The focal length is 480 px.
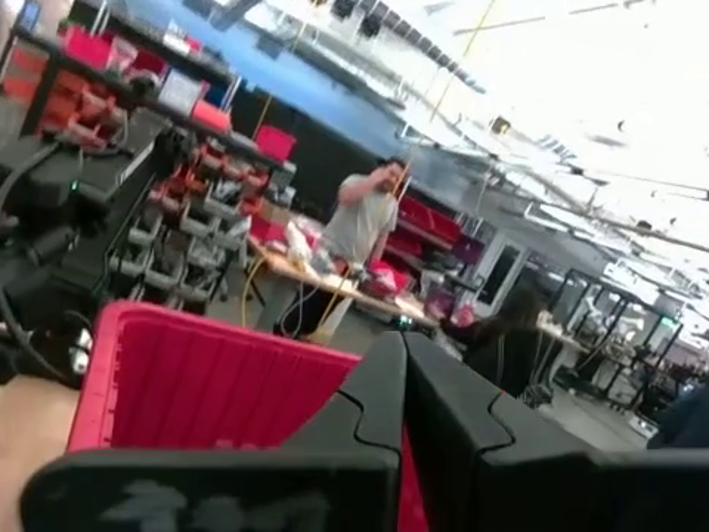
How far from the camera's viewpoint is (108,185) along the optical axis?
1.755ft

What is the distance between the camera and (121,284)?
7.210 feet

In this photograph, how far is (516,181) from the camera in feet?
18.098

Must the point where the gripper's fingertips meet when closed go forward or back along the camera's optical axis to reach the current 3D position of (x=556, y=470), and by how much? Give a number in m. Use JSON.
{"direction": "back", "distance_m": 0.068}

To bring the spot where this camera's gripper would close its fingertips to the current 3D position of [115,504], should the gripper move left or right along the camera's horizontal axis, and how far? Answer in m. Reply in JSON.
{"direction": "left", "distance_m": 0.029}

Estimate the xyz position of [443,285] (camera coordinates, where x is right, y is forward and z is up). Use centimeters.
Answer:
(65.1, 352.7, -14.7)

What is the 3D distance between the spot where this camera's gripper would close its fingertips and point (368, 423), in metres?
0.045

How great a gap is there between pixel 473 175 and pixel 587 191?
4.140 feet

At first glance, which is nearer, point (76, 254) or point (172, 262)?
point (76, 254)

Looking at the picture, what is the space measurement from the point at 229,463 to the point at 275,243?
2.758 meters

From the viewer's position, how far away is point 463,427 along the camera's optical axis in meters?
0.065

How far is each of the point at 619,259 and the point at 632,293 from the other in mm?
399

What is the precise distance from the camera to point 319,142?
4901 mm

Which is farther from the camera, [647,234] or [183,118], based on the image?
[647,234]

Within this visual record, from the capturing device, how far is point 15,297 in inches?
15.26

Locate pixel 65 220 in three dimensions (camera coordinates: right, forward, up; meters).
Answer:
(-0.283, 0.470, 0.044)

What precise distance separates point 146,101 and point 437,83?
3516 millimetres

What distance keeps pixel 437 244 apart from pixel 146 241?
12.160 ft

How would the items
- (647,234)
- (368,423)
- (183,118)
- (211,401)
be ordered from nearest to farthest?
(368,423) < (211,401) < (183,118) < (647,234)

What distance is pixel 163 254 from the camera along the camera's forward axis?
228.3 cm

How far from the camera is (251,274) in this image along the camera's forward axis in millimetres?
2575

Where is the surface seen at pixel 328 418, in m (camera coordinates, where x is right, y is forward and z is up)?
(-0.004, 0.066, -0.021)

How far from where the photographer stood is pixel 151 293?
2.245m

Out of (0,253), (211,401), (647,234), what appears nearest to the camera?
(0,253)

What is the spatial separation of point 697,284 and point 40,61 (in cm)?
599.6

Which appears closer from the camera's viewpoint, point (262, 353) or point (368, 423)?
point (368, 423)

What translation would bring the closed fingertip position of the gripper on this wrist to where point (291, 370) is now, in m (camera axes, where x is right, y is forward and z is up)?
(-0.085, 0.468, -0.105)
